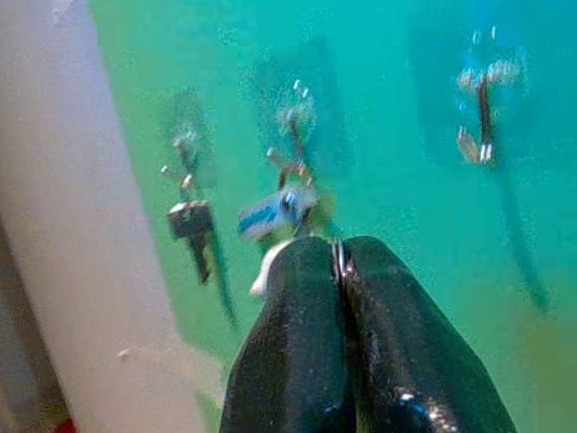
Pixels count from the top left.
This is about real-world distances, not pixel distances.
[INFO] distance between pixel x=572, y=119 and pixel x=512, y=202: 32 millimeters.
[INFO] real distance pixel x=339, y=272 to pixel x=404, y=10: 119 millimeters.
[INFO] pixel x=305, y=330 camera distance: 68 millimeters.
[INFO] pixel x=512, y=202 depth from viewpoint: 159 millimeters.
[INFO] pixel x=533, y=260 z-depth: 159 millimeters.
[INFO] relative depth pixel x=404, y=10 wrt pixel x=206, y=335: -192 millimeters.
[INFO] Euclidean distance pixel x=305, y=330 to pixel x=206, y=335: 309 millimeters.
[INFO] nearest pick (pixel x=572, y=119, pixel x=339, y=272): Pixel x=339, y=272.
